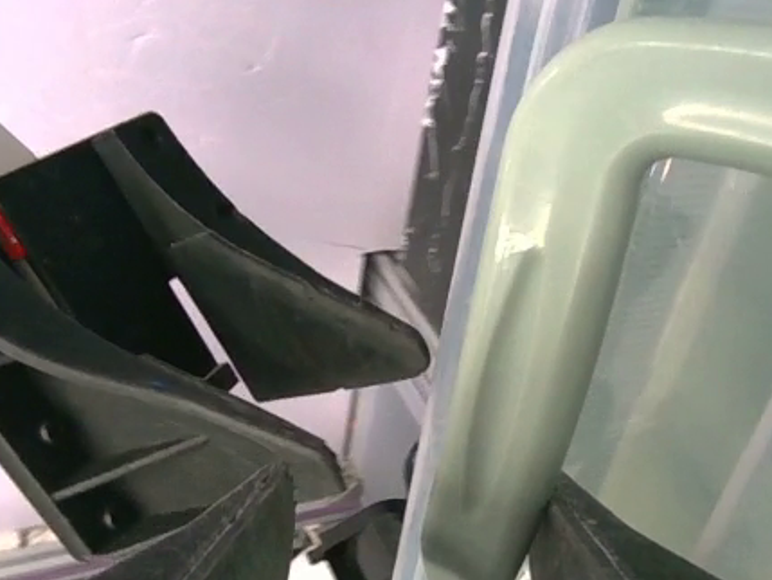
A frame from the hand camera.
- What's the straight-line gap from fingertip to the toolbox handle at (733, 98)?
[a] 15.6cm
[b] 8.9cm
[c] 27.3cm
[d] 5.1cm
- b
